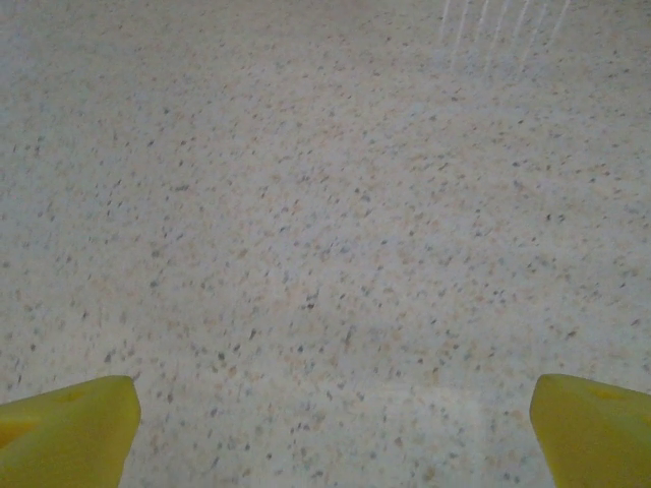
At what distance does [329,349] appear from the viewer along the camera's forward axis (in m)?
0.167

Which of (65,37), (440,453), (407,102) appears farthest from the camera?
(65,37)

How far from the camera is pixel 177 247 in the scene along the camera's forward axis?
7.80 inches

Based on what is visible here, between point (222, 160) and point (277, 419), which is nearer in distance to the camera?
point (277, 419)

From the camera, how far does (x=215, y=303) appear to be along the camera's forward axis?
180 mm

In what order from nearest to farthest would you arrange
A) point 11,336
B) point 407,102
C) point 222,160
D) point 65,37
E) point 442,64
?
point 11,336
point 222,160
point 407,102
point 442,64
point 65,37

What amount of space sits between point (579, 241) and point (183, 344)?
0.633ft

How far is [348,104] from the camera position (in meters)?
0.262

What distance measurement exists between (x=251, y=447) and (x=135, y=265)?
0.103m

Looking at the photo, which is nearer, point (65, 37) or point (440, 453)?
point (440, 453)

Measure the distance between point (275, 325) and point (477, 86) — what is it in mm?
214

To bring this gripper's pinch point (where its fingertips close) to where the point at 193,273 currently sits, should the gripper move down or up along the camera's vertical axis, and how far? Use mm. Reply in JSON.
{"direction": "up", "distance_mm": 22}

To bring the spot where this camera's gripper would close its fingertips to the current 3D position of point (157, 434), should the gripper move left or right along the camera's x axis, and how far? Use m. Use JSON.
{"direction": "left", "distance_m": 0.065}

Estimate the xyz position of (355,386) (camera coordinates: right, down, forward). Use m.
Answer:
(0.011, 0.055, 0.158)

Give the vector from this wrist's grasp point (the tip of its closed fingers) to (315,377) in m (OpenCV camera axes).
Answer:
(-0.006, 0.017, 0.067)

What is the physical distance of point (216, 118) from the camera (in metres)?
0.256

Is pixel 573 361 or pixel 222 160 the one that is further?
pixel 222 160

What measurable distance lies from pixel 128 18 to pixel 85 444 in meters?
0.371

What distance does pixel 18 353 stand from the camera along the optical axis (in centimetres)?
16.8

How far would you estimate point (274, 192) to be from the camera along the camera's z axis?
0.218 metres

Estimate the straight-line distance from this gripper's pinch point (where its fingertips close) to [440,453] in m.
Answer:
0.075

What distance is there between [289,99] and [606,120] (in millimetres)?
203

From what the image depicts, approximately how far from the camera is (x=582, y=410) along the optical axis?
0.248 ft

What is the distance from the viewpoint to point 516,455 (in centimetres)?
14.2

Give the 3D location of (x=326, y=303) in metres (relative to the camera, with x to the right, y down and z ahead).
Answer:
(0.000, 0.025, 0.179)

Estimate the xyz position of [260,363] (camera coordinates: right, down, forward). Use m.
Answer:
(-0.027, 0.047, 0.164)

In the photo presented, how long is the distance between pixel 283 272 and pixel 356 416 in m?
0.072
